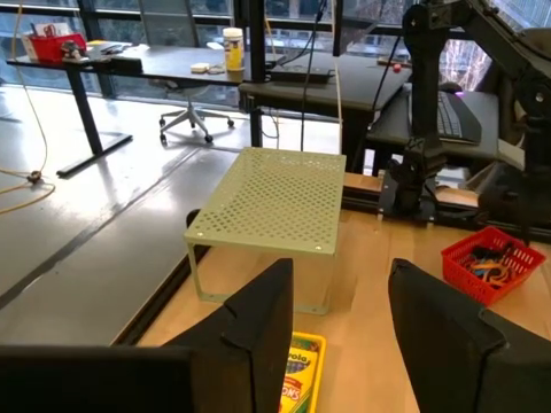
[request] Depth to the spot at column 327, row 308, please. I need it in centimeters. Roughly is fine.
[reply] 57
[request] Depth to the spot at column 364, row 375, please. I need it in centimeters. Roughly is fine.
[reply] 48
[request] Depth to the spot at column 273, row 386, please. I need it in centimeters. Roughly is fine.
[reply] 8
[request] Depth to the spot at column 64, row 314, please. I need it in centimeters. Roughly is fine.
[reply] 163
